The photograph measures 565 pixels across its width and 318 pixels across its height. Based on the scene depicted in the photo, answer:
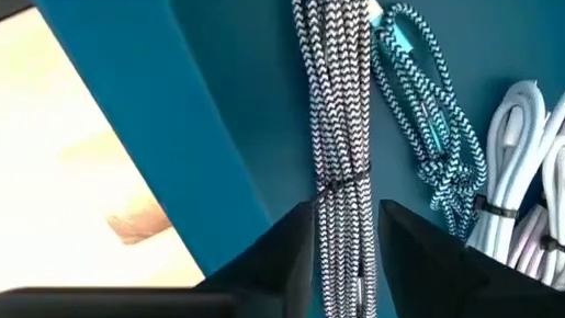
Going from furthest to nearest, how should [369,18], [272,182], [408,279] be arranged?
[272,182] > [369,18] > [408,279]

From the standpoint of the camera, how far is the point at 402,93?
0.137 metres

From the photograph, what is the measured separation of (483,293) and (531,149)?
100 mm

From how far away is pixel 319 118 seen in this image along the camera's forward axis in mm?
130

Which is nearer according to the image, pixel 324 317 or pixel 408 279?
pixel 408 279

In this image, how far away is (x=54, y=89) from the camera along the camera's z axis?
0.131 m

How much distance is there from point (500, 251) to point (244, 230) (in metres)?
0.107

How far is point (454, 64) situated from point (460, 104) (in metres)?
0.017

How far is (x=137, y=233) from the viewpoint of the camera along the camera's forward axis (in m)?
0.153

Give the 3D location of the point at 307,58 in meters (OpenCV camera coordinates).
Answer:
(0.009, -0.035, 0.124)

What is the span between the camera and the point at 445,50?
13.6 centimetres

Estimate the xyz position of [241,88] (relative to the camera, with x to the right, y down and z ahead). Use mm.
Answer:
(-15, -26, 134)

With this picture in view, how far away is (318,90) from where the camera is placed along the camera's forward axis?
12.5 centimetres

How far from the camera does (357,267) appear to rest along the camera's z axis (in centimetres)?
14.4

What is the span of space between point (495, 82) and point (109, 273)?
0.603 feet

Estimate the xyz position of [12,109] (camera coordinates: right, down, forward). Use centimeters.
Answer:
(-9.5, -1.8, 13.2)

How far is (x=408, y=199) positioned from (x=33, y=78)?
15.2 centimetres

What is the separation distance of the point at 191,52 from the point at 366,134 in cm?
7.0

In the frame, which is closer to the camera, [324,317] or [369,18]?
[369,18]

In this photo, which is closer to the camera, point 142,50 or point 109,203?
point 142,50

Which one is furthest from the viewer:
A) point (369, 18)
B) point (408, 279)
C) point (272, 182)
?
point (272, 182)

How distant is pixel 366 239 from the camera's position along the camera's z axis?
0.143m

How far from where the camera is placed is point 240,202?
0.148 m
